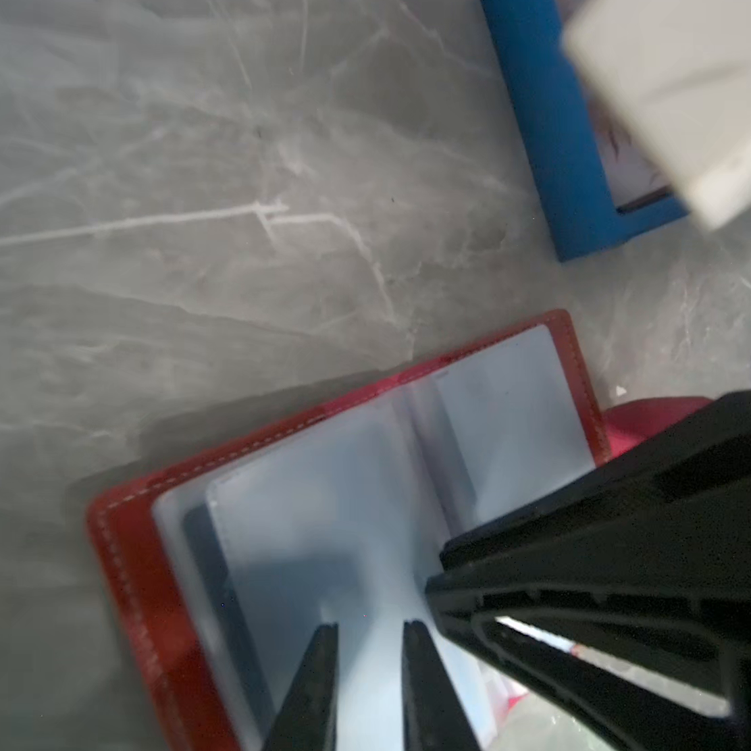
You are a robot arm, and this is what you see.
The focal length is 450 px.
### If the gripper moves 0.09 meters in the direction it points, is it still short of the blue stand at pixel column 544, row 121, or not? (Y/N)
Y.

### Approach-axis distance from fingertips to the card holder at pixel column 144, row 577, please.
0.011 meters.

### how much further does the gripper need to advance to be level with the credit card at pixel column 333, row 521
0.030 meters.

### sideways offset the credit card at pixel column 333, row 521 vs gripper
0.010 meters left.

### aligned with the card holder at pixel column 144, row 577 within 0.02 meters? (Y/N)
N.

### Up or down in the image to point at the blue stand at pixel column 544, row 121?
Up.

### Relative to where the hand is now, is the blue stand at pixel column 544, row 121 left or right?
Right.

